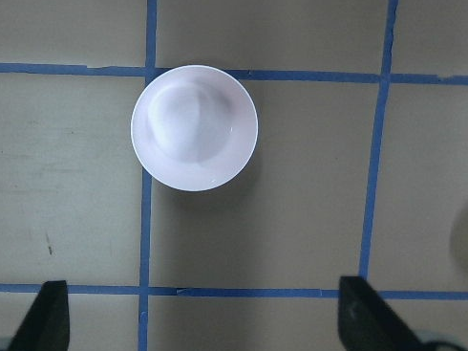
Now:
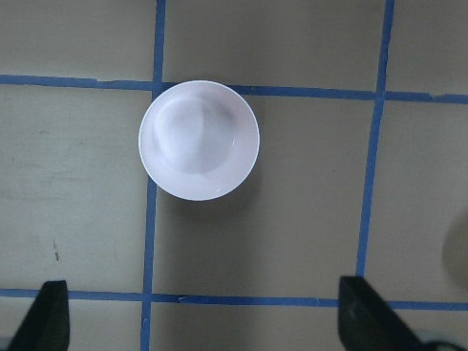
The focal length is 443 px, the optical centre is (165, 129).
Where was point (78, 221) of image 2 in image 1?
[71, 213]
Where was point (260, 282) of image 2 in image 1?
[260, 274]
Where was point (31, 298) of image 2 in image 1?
[27, 295]
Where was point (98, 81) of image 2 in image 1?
[88, 68]
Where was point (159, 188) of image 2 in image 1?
[153, 179]
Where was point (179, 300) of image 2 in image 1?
[177, 293]
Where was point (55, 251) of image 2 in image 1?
[48, 244]
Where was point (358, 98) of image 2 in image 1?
[362, 82]
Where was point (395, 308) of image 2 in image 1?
[400, 301]
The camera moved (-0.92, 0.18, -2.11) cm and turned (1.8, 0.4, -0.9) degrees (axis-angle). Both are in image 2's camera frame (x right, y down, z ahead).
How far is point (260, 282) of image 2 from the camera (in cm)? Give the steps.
Same point in image 1: (260, 274)
Lens distortion: small
Without the rotation = (260, 274) rotated by (-1.8, -0.4, 0.9) degrees = (255, 291)
Shift in y = 291 − 282 = 9 px, too small to triangulate
Depth ≈ 50.3 cm
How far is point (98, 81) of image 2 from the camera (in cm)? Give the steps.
Same point in image 1: (88, 68)
Lens distortion: small
Without the rotation = (88, 68) rotated by (-1.8, -0.4, 0.9) degrees = (86, 81)
Shift in x = 86 − 98 = -12 px
Pixels from centre = 86 − 165 = -79 px
Depth = (focal length × move right − pixels from centre × move ahead) / shift = (443 × (-0.92) − (-79) × (-2.11)) / (-12) = (-407.56 − 166.69) / (-12) = -574.25 / (-12) = 47.9 cm
